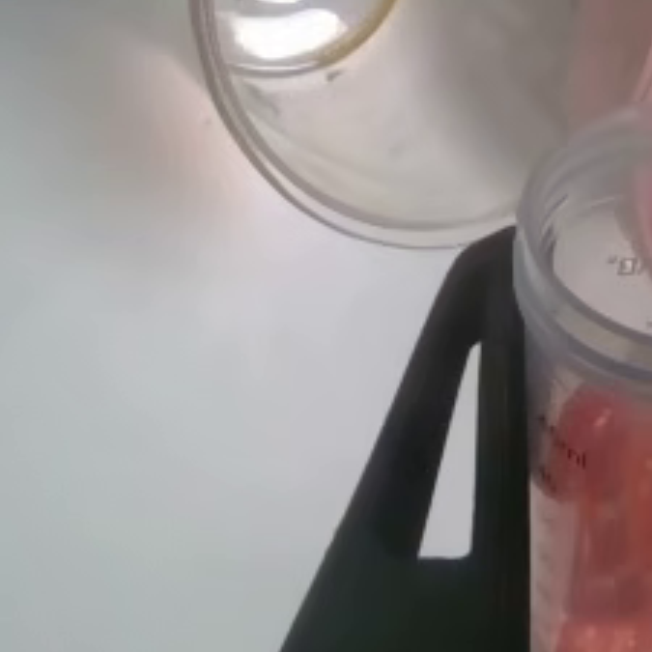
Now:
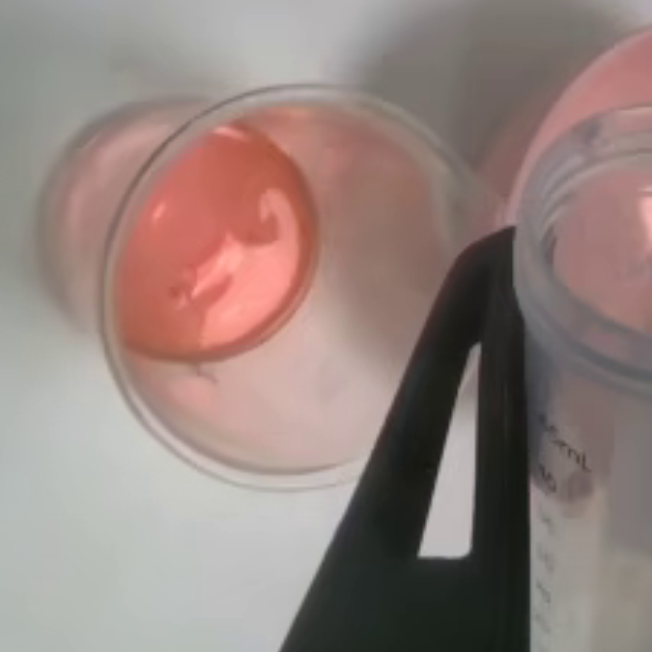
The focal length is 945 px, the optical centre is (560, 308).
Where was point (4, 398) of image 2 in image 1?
[22, 77]
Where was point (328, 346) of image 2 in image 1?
[404, 99]
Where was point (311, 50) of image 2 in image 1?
out of view
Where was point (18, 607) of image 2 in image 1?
[16, 323]
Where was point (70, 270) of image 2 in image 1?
out of view
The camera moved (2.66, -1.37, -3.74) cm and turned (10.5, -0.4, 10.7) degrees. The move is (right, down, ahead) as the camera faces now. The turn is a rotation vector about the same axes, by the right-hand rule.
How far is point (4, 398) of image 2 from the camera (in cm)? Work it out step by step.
Match in image 1: (22, 77)
Lens distortion: too large to triangulate
Depth: about 24.6 cm
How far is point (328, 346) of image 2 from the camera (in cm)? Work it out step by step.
Match in image 1: (404, 99)
Lens distortion: small
Corrected for the turn = (404, 99) rotated by (-10.5, 0.4, -10.7) degrees = (394, 306)
Parallax in x = 394 - 328 = 66 px
Pixels from centre = 394 - 560 = -166 px
Depth = (focal length * move right - pixels from centre * move ahead) / parallax = (945 * 2.66 - (-166) * (-3.74)) / 66 = (2513.7 - 620.84) / 66 = 1892.86 / 66 = 28.7 cm
